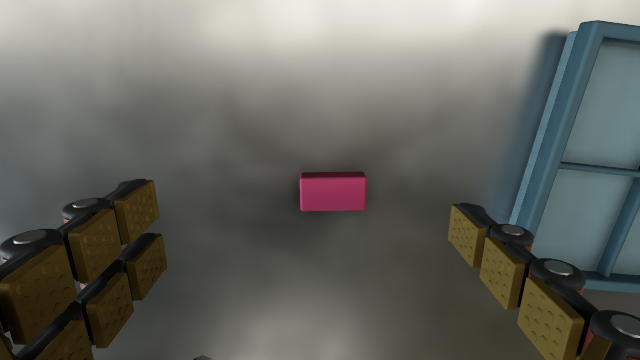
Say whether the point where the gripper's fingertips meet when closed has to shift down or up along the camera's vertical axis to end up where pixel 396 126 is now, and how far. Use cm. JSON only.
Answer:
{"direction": "up", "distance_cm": 5.5}

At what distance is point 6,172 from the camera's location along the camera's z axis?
0.242 m

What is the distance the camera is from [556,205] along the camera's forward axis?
24.7 cm

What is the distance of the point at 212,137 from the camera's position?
0.780 feet

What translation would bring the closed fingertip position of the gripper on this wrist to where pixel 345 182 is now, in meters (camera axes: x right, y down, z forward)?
(0.023, -0.018, 0.068)

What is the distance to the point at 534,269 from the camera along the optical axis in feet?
0.371

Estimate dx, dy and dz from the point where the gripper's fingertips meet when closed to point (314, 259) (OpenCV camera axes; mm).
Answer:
(2, 40, 102)

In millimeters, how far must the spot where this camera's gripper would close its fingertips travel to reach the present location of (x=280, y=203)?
89

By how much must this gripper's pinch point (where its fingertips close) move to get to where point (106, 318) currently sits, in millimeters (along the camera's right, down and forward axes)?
(-66, 27, -45)

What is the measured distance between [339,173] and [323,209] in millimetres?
26

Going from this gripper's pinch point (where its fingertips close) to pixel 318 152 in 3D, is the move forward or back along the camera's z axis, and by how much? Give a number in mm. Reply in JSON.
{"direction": "forward", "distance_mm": 75}

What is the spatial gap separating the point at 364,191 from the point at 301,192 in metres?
0.041

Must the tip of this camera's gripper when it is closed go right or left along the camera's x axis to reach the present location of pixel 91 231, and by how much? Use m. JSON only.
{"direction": "left", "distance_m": 0.067}

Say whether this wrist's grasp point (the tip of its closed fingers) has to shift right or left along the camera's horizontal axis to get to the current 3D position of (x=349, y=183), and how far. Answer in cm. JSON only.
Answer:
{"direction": "right", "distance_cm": 2.5}

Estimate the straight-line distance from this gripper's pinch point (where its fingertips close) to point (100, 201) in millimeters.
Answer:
83

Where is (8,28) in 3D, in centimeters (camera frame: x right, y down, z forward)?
(-18.4, -8.9, 21.4)

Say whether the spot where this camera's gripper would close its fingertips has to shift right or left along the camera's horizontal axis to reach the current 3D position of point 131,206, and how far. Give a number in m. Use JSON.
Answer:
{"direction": "left", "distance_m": 0.066}

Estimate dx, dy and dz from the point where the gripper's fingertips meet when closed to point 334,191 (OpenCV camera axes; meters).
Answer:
(0.016, -0.012, 0.070)

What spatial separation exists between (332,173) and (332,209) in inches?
0.95

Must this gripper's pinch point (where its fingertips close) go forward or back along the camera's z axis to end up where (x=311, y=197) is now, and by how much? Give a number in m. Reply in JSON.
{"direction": "forward", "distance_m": 0.071}
